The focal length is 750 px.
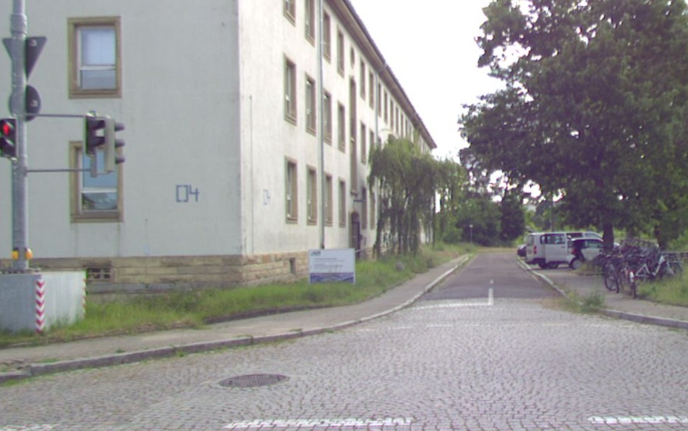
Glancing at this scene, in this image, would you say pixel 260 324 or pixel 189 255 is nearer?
pixel 260 324

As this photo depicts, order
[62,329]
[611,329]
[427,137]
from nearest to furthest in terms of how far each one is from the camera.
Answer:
[611,329] < [62,329] < [427,137]

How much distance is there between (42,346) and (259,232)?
11.9 metres

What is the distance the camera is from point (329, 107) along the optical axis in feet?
110

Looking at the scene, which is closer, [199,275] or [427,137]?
[199,275]

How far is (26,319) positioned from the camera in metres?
12.3

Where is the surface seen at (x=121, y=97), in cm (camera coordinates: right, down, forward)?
(-615, -324, 2267)

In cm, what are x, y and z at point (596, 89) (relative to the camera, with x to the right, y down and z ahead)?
(981, -480, 2836)

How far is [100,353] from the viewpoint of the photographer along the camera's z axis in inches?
443

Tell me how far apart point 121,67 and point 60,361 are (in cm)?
1369

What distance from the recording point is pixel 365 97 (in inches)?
1682

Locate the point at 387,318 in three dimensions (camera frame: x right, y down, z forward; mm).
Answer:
(907, 2048, 15458)

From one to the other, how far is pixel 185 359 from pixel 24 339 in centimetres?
271

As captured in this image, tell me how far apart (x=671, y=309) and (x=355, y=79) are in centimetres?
2763

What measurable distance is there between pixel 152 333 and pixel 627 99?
1935cm

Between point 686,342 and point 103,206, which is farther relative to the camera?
point 103,206

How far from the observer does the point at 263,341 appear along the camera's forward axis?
1266 centimetres

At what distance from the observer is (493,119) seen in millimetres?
29292

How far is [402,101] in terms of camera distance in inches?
2256

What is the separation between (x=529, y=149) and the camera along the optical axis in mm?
28519

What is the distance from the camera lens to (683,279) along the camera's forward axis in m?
19.4

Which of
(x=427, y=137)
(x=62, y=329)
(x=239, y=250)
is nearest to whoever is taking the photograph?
(x=62, y=329)

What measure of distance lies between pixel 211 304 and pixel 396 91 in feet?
120
